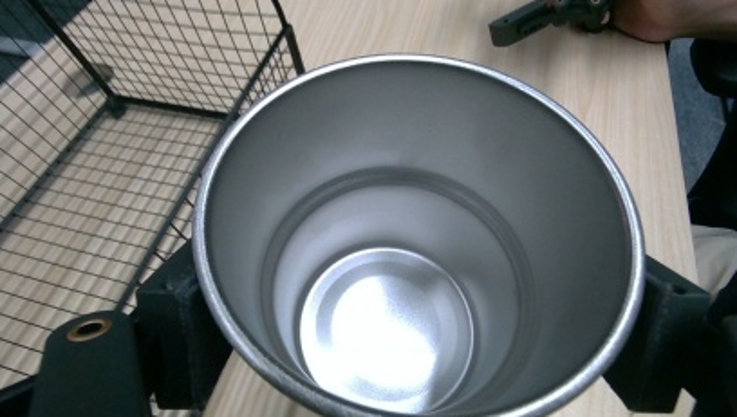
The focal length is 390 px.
Prompt: By how much does the camera's distance to the surface at (347, 331) exceed its distance to the surface at (593, 231)? No need to be exact.
Response: about 4 centimeters

Prompt: Measure the straight-line distance from the basket at pixel (116, 156) to the surface at (389, 309). No need to be exact.
Response: about 31 centimeters

Prompt: What is the distance between the surface at (347, 331) and the surface at (636, 46), measured point to point? No need to be exact.
Response: about 39 centimeters

Prompt: Which is closer: the basket at pixel (116, 156), the surface at (391, 188)?
Response: the surface at (391, 188)

Prompt: What is the distance between the camera and the surface at (566, 27)? No need to be exact.
Response: about 37 centimeters

